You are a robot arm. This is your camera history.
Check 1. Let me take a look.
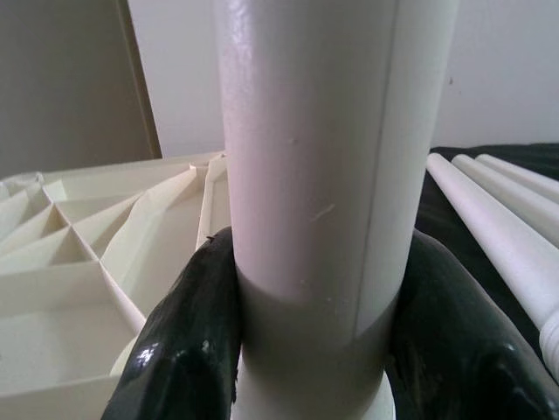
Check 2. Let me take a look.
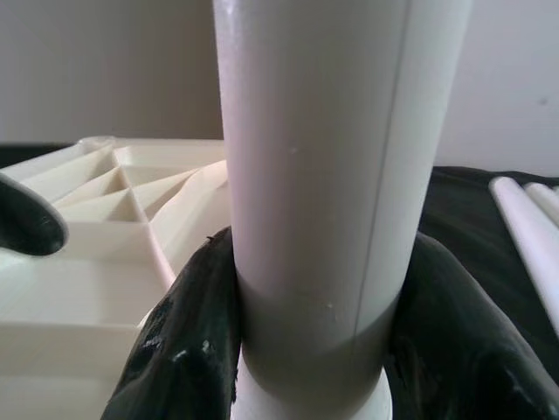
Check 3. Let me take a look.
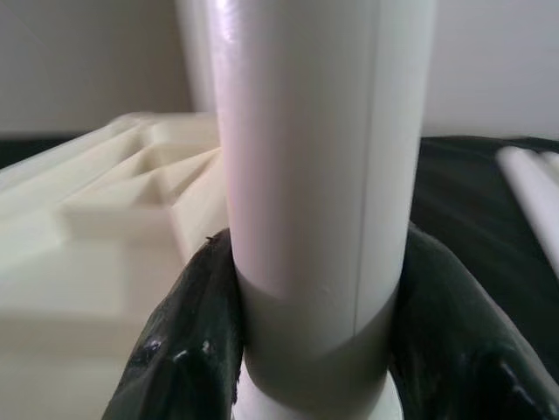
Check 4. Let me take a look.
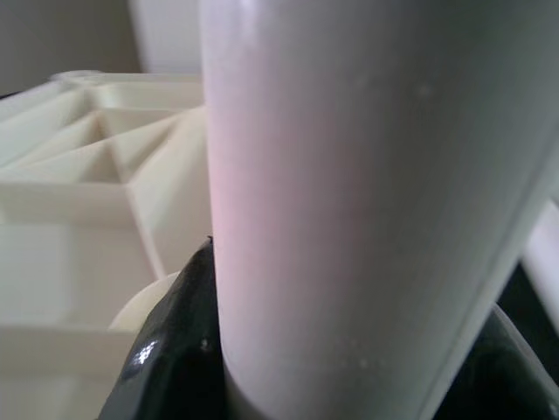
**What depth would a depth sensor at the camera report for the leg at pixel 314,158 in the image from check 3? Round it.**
6 cm

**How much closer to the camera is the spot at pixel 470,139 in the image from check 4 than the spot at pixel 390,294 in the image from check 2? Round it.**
2 cm

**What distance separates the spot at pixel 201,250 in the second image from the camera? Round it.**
7 cm

